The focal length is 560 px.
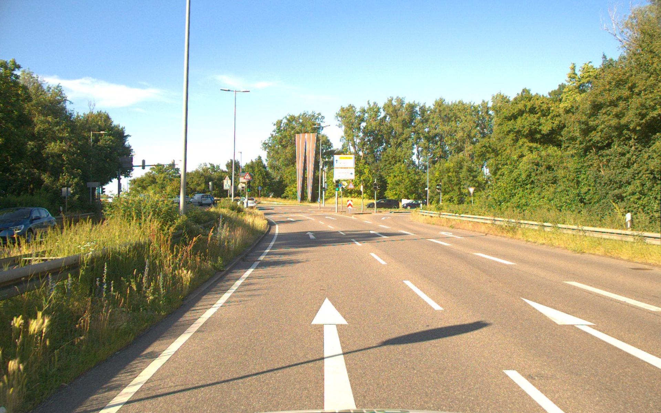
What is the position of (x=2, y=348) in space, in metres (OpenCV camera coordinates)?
(-2.56, 1.06, 4.26)

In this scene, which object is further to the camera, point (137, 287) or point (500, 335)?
point (137, 287)

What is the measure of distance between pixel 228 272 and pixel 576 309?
23.3ft

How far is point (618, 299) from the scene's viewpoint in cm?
881

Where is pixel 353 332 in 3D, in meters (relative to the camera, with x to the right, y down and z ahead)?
(0.20, 1.44, 6.46)

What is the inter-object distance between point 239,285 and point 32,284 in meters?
4.39

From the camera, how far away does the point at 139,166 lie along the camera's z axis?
7087 cm

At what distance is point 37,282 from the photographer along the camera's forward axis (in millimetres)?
6456

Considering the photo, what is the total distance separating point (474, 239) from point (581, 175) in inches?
306

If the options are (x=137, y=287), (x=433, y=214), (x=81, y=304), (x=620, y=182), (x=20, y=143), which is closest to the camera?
(x=81, y=304)

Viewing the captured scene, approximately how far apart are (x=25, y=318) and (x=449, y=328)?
4.60 meters

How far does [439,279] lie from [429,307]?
293 cm

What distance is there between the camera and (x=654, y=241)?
14311mm

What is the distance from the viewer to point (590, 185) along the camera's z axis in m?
25.5

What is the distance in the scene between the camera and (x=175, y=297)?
8.41 metres

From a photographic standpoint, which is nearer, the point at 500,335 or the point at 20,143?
the point at 500,335

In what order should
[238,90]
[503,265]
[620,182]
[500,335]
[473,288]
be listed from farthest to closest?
[238,90] > [620,182] > [503,265] > [473,288] > [500,335]

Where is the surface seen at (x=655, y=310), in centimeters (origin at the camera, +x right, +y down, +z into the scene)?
(458, 147, 796)

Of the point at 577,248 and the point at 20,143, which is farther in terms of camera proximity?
the point at 20,143

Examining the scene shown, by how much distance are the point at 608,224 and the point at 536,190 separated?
1341 centimetres

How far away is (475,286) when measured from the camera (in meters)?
10.1

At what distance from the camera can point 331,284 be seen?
10259 mm

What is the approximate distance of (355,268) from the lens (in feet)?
41.7
